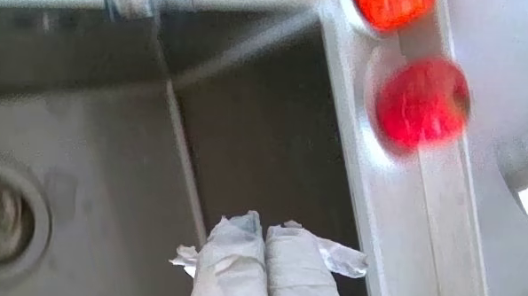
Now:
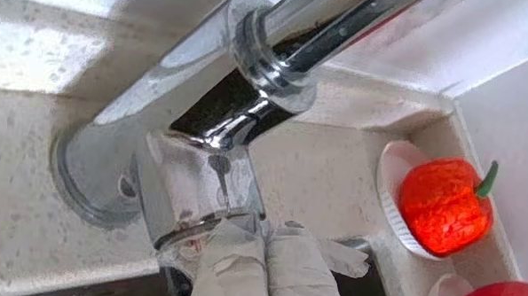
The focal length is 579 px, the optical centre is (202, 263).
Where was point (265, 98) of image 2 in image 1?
out of view
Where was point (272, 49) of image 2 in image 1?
out of view
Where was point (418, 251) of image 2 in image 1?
[362, 25]
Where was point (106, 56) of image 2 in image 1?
out of view
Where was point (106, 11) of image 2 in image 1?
out of view
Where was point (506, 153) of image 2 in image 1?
out of view
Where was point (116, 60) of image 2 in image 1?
out of view
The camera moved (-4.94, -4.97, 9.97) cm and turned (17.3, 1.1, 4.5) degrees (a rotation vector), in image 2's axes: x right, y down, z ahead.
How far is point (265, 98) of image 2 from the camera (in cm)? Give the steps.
Match in image 1: out of view, so can't triangulate
Estimated depth ≈ 19.6 cm
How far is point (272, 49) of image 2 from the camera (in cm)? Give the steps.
Match in image 1: out of view, so can't triangulate
Estimated depth ≈ 19.1 cm
